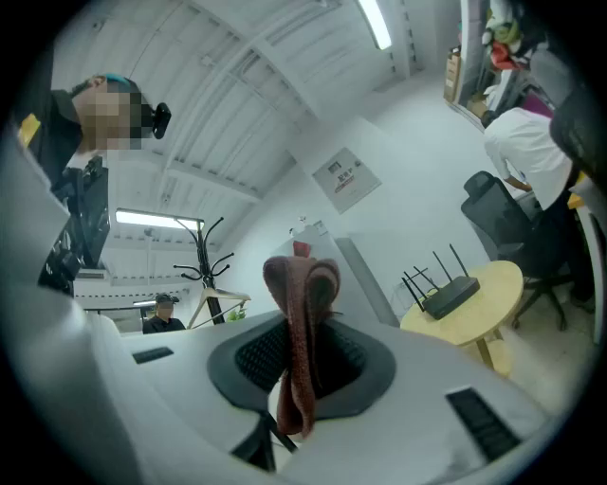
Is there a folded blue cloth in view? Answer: No
What's the camera depth reading for the cloth at pixel (302, 327)? Roughly is fine. Say it as you would aloud. Answer "not visible" if you can't see it. Answer: Eight centimetres
